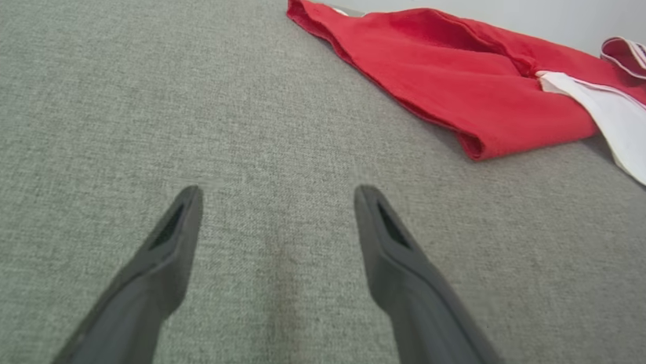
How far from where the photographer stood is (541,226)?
0.21m

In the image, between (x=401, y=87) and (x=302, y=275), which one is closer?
(x=302, y=275)

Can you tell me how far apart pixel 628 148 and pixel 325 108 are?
228 mm

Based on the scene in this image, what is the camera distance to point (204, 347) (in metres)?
0.12

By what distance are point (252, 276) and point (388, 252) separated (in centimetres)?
7.2

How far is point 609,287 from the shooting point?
205 millimetres

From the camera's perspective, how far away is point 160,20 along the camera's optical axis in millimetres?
227

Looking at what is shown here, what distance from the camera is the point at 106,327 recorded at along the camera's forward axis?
61 millimetres

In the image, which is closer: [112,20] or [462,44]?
[112,20]

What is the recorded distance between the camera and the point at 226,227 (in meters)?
0.15

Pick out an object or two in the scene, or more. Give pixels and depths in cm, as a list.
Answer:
- shirt [461,84]: 26.6 cm

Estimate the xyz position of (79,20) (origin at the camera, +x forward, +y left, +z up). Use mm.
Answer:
(199, 140, 93)

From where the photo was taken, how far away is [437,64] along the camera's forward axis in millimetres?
294

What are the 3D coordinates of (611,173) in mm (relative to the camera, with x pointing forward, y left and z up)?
(279, -194, 6)

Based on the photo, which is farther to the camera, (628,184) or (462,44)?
(462,44)

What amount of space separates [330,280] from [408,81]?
15.8 centimetres

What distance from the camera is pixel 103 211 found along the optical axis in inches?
5.20

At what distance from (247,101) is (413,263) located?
0.14 meters
